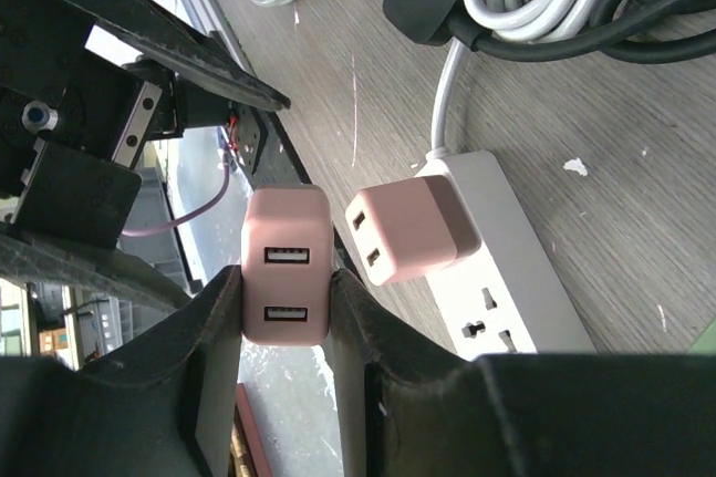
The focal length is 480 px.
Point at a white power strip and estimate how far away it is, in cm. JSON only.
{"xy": [505, 304], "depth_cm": 20.3}
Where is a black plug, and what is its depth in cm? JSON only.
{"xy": [423, 3], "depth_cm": 21.2}
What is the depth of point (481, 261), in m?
0.212
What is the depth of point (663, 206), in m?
0.168
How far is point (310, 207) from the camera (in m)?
0.136
